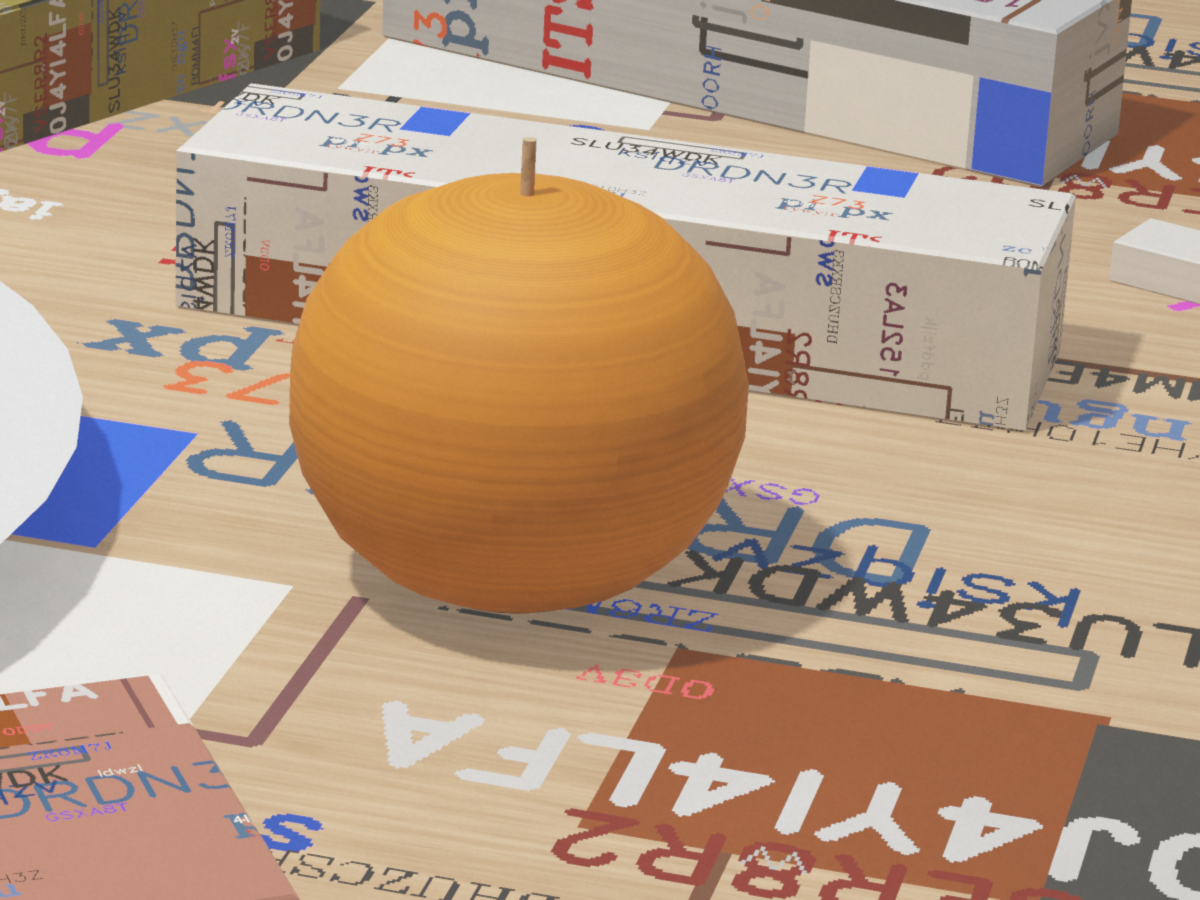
**Question:** please estimate depth for the box at (x=769, y=227)
**Answer:** 820 mm

**Question:** What's the camera's distance to the point at (x=539, y=164)?
**Answer:** 847 mm

**Question:** I'd like the distance from the camera to the point at (x=123, y=226).
**Answer:** 904 mm

**Question:** Not the pixel distance, the real one: how far is the box at (x=769, y=227) from the point at (x=286, y=72)?
**Answer:** 222 mm

